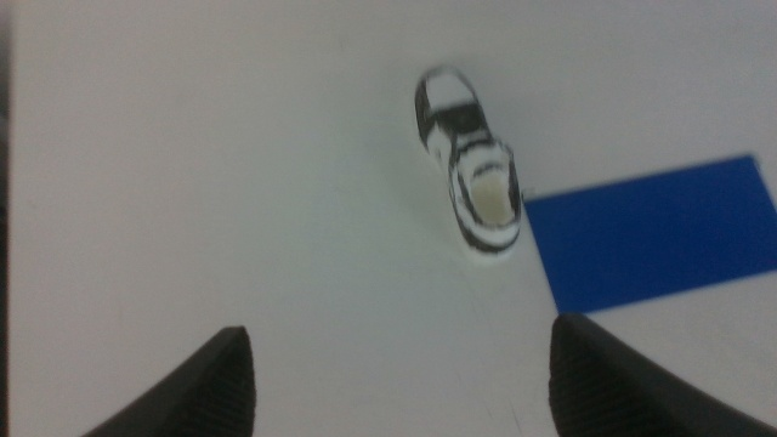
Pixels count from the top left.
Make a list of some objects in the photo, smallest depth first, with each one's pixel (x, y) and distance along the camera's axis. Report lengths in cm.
black and white shoe: [453, 128], 39.9 cm
blue rectangular mat: [664, 233], 43.0 cm

